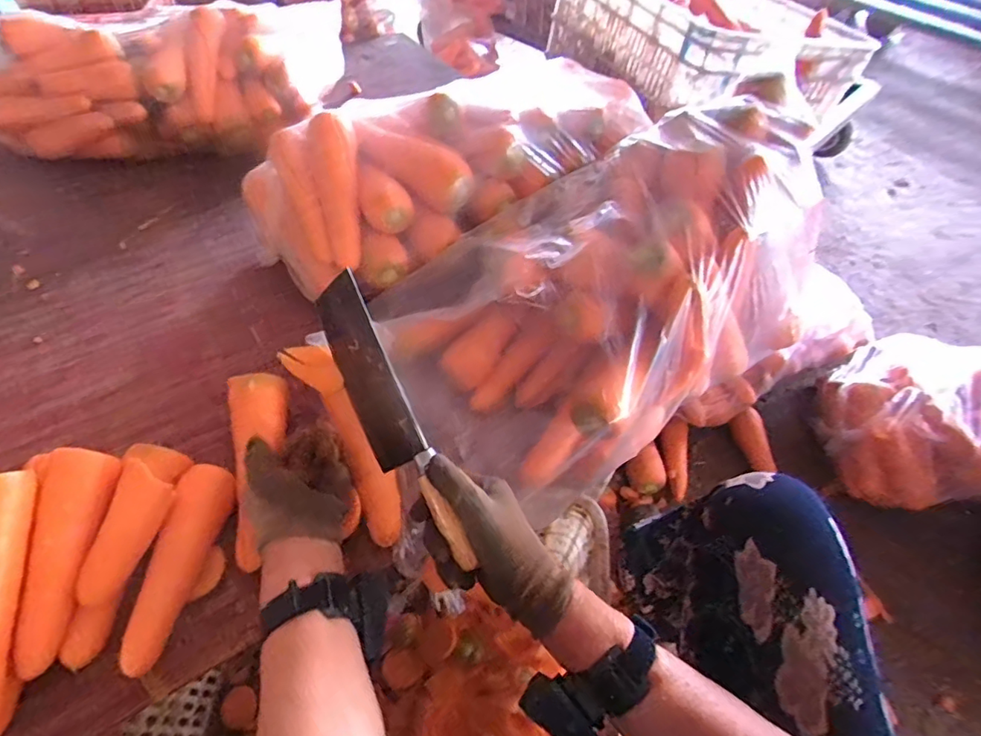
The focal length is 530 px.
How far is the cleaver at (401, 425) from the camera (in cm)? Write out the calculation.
Edge pixels: (332, 281), (464, 571)
Real span ≈ 28.0 cm
Span in pixels = √((464 − 332)² + (571 − 281)²) = 319 px
Depth = focal length × real span ÷ span in pixels = 530 × 28.0 ÷ 319 = 46.5 cm
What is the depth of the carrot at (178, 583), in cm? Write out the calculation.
Edge pixels: (215, 465), (137, 678)
Real span ≈ 20.2 cm
Span in pixels = √((215 − 137)² + (678 − 465)²) = 227 px
Depth = focal length × real span ÷ span in pixels = 530 × 20.2 ÷ 227 = 47.2 cm
